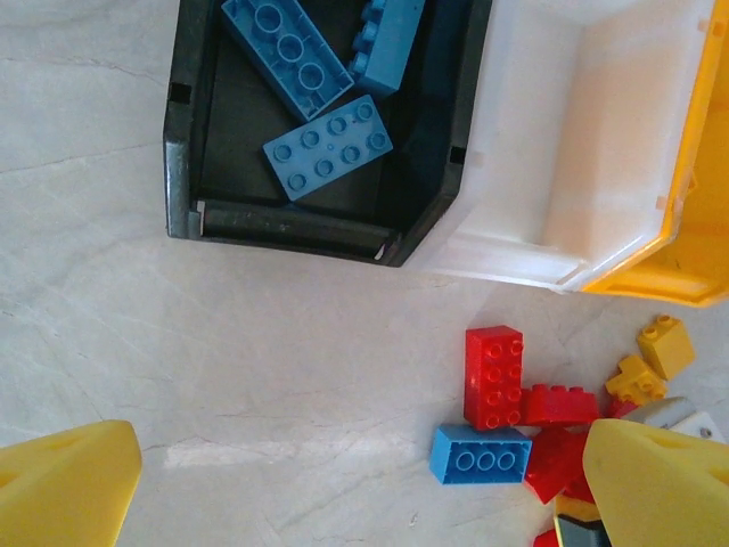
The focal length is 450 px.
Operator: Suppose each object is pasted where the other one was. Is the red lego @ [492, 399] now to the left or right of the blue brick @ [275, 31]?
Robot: left
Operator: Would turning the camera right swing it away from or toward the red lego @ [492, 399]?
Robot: toward
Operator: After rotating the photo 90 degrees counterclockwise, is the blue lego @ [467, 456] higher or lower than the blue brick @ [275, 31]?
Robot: higher
